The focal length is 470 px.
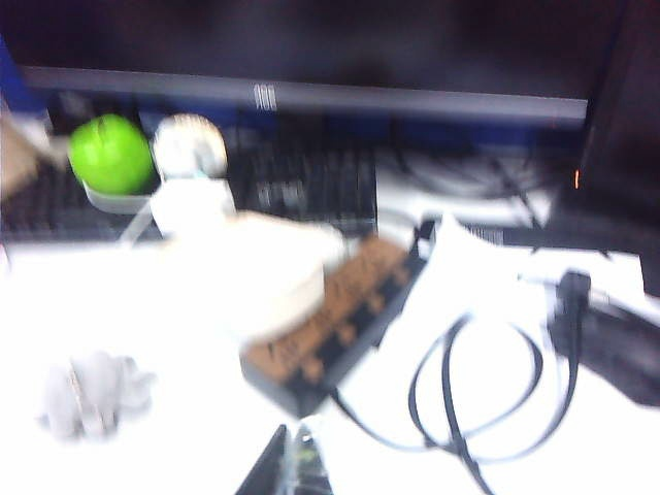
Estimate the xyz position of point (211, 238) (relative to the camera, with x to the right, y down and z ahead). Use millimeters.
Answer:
(-124, -7, 468)

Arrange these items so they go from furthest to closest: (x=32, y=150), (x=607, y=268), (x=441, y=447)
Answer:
(x=32, y=150) > (x=607, y=268) > (x=441, y=447)

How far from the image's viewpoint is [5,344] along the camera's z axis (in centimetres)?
43.1

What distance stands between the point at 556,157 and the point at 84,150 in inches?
22.32

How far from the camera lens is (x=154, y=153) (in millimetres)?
517

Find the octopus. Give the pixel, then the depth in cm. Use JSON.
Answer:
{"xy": [91, 396], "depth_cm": 35.6}

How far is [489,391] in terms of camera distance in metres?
0.38

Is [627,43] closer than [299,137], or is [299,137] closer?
[627,43]

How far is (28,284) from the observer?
0.49 metres

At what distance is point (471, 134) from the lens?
63.5 cm

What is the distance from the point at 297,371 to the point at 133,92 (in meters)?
0.38

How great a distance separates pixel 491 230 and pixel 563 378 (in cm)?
18.5

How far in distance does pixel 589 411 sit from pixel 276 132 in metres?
0.46

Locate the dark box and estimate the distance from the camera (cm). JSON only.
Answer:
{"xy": [330, 330], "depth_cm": 38.5}

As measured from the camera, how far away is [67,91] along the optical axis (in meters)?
0.59

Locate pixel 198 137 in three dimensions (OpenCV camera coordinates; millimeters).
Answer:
(-149, -118, 510)

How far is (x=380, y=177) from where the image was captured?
2.001 feet

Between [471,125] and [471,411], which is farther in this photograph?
[471,125]

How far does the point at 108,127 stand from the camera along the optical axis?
0.50 metres
